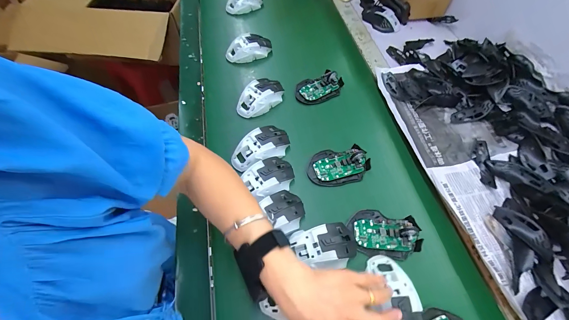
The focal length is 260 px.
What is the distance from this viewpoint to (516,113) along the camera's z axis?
1.693 feet

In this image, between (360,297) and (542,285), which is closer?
(360,297)

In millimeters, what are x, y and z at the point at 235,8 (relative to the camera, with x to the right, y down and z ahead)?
(-148, -455, 776)

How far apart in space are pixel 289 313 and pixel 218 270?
0.187 m

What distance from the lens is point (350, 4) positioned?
31.86 inches

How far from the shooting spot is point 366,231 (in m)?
0.416

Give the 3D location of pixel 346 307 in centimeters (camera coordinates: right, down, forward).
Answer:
(6.8, 16.3, 28.6)

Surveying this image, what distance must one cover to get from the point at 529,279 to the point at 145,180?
1.807 ft

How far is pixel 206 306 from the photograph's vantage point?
37.0 cm

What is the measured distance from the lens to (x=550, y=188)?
1.397ft

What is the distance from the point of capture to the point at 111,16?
1.001 meters

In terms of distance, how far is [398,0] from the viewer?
0.739 m

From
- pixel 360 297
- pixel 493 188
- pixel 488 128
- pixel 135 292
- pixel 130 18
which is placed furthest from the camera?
pixel 130 18

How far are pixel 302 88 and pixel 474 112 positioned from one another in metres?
0.363

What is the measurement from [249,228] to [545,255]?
470mm

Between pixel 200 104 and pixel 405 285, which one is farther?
pixel 200 104

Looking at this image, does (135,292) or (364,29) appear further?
(364,29)

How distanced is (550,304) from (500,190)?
0.182m

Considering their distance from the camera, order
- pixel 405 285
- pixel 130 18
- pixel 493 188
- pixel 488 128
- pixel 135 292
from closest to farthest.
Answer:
pixel 135 292 < pixel 405 285 < pixel 493 188 < pixel 488 128 < pixel 130 18

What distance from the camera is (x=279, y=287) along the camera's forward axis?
27.0 cm

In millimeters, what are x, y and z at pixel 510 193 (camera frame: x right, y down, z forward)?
(407, 61, 467)

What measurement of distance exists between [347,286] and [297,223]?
0.138 meters

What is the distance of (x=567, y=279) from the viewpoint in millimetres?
394
